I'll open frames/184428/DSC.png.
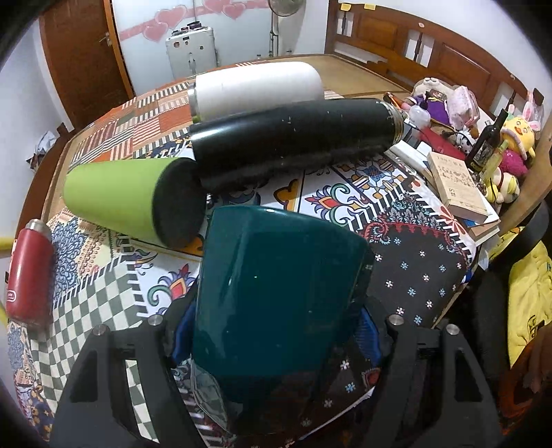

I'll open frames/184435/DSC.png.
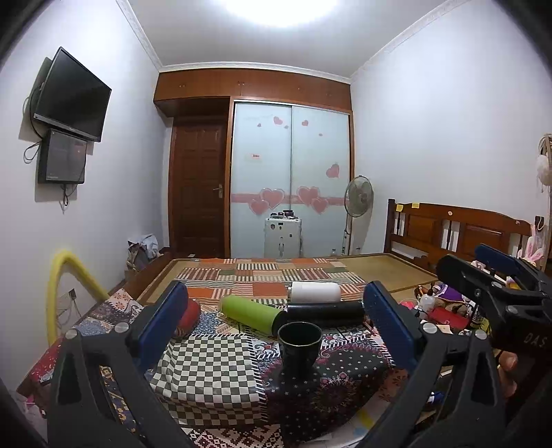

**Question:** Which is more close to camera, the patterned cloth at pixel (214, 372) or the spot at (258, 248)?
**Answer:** patterned cloth at pixel (214, 372)

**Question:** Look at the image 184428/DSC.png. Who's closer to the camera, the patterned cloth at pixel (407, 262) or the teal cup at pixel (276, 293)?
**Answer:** teal cup

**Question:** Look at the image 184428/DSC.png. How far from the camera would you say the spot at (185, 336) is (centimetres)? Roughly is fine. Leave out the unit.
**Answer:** 7

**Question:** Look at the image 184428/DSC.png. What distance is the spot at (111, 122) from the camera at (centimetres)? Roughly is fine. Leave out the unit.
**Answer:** 70

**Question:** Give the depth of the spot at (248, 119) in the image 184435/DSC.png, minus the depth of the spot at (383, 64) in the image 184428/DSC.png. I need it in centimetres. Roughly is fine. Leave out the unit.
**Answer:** 134

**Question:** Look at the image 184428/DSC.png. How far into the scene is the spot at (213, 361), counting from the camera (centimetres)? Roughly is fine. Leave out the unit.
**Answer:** 6

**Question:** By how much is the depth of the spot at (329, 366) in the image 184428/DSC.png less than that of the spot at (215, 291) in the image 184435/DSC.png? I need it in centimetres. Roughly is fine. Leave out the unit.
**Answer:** 97

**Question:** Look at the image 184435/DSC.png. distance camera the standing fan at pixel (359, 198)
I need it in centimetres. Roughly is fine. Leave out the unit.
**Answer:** 201

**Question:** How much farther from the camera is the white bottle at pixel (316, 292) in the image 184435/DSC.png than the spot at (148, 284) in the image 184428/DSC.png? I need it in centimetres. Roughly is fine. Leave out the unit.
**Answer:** 38

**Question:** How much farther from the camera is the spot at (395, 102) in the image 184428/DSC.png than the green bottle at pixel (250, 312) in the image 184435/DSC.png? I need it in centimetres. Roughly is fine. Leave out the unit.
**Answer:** 23

